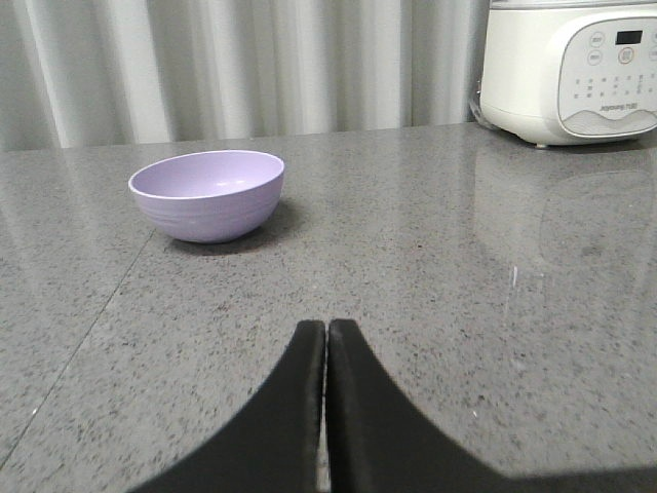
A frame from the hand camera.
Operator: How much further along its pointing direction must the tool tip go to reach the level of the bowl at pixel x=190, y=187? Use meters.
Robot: Around 0.377 meters.
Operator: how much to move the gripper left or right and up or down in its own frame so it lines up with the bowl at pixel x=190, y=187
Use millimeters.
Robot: 130 millimeters to the left / 69 millimeters down.
